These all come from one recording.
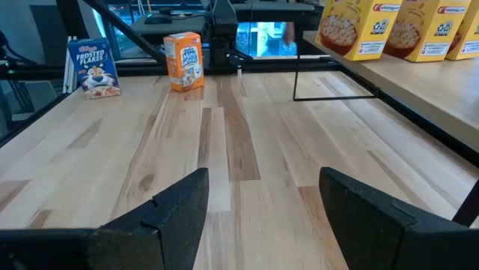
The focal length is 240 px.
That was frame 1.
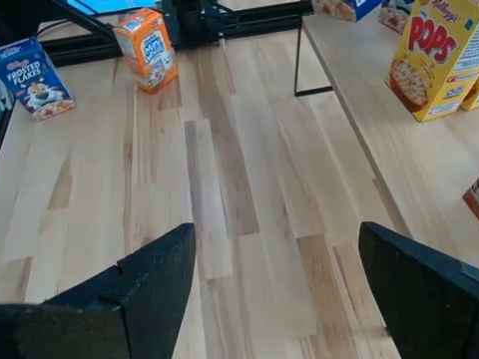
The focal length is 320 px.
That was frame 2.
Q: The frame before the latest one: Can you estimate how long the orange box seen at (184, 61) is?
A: 128 millimeters
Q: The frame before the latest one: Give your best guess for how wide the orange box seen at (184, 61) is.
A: 83 millimeters
